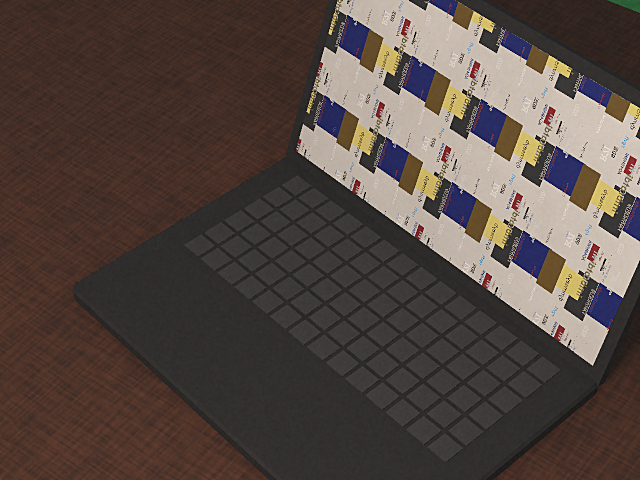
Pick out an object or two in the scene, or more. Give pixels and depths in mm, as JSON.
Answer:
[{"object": "laptop", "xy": [404, 255], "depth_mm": 994}]

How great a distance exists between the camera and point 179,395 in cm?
91.4

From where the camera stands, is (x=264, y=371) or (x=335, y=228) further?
(x=335, y=228)

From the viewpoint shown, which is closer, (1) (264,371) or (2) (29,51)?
(1) (264,371)

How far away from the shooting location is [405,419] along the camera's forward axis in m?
0.888

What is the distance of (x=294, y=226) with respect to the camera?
3.332ft

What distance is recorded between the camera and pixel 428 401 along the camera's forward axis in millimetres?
899

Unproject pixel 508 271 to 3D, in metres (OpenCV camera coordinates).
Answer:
(0.129, 0.022, 0.943)

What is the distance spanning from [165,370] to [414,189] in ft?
0.727

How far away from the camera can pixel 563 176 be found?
2.936 ft

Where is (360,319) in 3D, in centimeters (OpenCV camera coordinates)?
(2.8, 5.5, 95.0)

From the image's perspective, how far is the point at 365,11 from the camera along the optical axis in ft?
3.230

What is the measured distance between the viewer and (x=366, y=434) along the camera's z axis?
881 millimetres

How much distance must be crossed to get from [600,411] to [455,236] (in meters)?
0.159

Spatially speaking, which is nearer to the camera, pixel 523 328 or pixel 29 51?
pixel 523 328

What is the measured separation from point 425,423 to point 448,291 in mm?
118

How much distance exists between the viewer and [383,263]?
0.990 m

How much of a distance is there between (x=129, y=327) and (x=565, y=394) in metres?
0.299
